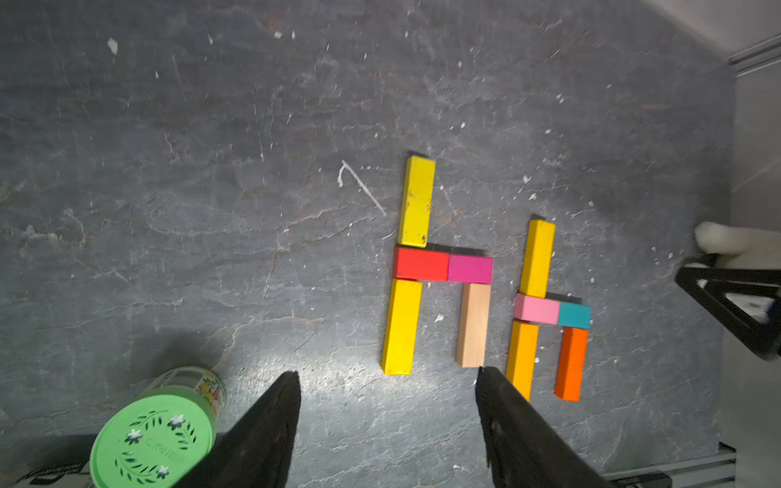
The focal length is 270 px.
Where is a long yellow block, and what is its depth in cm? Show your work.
Position in the image: (405, 290)
Endpoints: (386, 325), (416, 329)
Size in the image = sqrt((416 - 386)**2 + (329 - 325)**2) = 30 px
Actual size ~ 3.2 cm
Depth = focal length * actual size / size in the image = 270 * 3.2 / 30 = 28.8 cm
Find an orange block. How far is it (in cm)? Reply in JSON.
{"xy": [576, 336], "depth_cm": 36.3}
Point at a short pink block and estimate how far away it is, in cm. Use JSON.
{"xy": [538, 310], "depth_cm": 33.9}
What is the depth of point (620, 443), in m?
0.403
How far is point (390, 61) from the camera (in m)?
0.295
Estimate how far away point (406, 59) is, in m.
0.301
